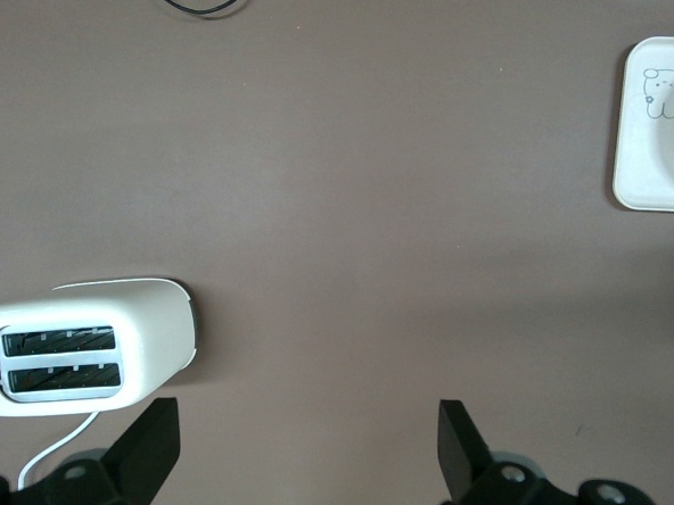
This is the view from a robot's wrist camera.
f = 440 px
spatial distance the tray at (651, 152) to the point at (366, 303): 16.8 inches
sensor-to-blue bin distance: no blue bin visible
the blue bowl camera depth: blue bowl not found
